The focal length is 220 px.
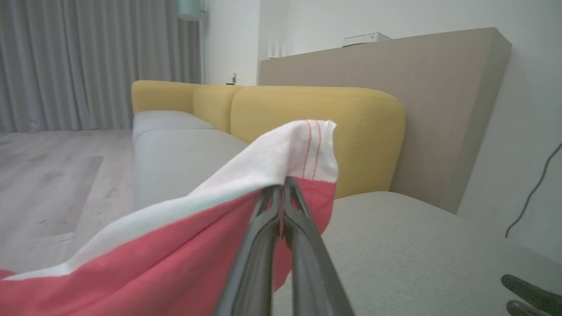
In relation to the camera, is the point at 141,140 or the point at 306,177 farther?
the point at 141,140

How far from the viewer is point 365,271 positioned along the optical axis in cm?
32.3

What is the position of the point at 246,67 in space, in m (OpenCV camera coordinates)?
(-0.324, -0.921, 1.960)

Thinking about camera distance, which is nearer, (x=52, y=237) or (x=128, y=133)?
(x=52, y=237)

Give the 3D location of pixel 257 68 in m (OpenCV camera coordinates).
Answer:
(-0.205, -0.844, 1.805)

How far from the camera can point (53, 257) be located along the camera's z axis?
0.753 m

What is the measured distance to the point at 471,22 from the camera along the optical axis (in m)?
0.824

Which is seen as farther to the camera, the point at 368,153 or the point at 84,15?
the point at 84,15

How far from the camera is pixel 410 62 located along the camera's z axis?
2.655ft

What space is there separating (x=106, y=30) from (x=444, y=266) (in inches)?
149.57

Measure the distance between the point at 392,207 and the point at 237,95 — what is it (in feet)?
4.159

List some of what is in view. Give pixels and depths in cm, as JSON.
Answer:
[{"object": "garment", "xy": [281, 154], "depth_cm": 10.4}]

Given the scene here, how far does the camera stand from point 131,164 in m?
1.692

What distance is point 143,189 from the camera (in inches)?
24.92

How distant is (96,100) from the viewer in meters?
2.720

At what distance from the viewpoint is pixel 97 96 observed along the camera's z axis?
106.68 inches

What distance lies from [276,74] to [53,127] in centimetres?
298.3

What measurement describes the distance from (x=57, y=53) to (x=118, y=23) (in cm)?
79.0
